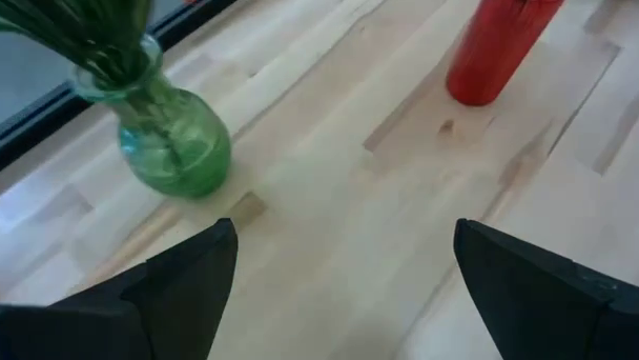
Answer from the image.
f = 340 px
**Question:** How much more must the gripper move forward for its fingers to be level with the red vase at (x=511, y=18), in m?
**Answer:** 0.169 metres.

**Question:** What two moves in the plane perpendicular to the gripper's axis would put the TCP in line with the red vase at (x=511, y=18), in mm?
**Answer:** 128 millimetres right, then 77 millimetres up.

